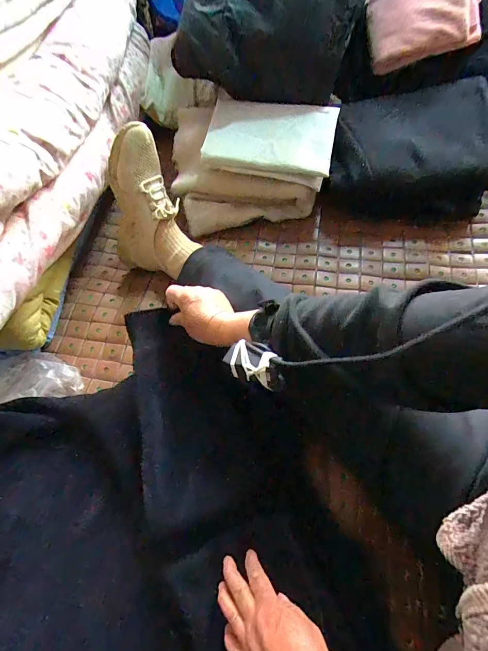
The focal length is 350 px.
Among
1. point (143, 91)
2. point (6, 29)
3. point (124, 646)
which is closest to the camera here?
point (124, 646)

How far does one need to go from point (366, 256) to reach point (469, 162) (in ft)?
0.786

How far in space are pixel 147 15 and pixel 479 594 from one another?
1100mm

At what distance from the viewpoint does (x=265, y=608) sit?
349mm

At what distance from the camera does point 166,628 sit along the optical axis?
39.2 cm

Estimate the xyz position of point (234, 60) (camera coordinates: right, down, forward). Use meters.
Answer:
(-0.017, -0.480, 0.629)

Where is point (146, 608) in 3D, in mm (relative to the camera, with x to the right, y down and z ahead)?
(-112, 325, 397)

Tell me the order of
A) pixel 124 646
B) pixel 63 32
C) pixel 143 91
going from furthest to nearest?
1. pixel 143 91
2. pixel 63 32
3. pixel 124 646

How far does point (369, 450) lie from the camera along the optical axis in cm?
45.9

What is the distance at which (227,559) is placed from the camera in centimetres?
41.5

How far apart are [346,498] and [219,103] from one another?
66.8cm

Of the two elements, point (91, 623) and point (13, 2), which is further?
point (13, 2)

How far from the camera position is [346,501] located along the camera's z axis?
0.453m

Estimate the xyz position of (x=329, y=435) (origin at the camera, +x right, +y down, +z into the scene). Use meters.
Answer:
(0.116, 0.148, 0.468)

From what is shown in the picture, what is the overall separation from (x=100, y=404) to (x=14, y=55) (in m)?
0.504

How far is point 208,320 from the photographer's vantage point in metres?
0.452

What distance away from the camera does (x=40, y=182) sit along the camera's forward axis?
47.0cm

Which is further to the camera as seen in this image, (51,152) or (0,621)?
(51,152)

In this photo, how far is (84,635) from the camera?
1.275 ft

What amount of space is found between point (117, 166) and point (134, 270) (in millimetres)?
184

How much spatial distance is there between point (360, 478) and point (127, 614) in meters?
0.321

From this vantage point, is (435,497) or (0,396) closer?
(435,497)

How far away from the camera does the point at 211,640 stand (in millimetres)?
383
